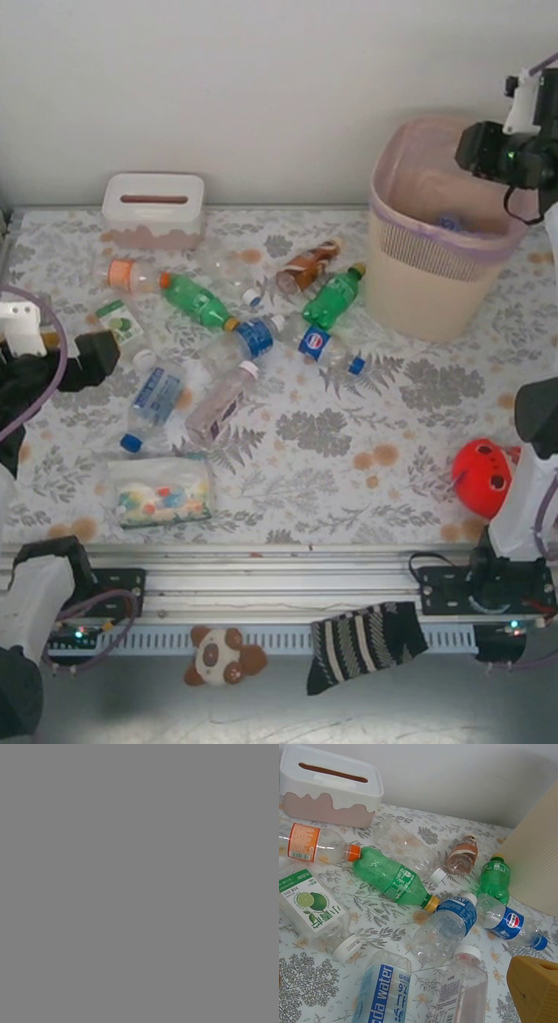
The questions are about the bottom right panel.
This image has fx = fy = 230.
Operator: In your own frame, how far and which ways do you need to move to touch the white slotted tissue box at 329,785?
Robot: The white slotted tissue box at 329,785 is 11 centimetres left, 6 centimetres up and 37 centimetres forward.
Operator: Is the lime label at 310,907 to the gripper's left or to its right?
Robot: Left!
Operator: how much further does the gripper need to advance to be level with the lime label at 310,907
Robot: That'd be 19 centimetres.
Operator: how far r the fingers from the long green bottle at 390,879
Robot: I estimate 29 centimetres.
